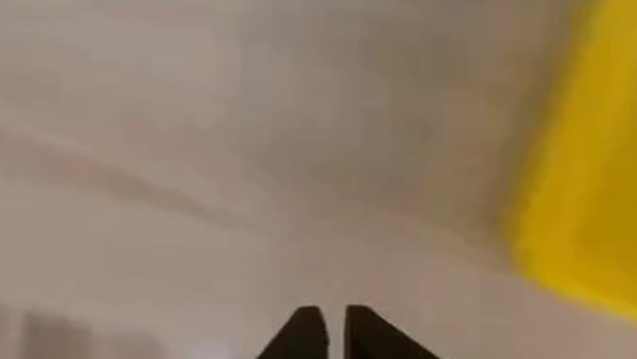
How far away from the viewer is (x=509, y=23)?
0.783 ft

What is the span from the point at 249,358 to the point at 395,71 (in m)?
0.120

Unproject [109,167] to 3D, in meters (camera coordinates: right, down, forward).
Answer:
(-0.079, -0.004, 0.225)

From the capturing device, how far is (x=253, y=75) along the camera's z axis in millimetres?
231

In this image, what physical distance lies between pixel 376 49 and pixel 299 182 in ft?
0.189

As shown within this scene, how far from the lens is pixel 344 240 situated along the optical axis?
8.98 inches

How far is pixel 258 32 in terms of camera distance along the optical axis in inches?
9.16

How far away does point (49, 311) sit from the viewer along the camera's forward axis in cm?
21.9

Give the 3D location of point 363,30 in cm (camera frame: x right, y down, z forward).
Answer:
(1.6, -5.5, 23.5)

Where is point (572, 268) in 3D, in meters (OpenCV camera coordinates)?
(0.095, 0.034, 0.232)

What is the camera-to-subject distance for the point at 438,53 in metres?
0.236

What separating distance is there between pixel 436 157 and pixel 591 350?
93 mm

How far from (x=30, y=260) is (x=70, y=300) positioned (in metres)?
0.021

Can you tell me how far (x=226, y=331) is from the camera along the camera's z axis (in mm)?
222

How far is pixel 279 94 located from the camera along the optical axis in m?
0.231

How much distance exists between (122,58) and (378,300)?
0.434ft

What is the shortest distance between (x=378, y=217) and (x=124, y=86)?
10.7 cm

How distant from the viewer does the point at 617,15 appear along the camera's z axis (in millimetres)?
240
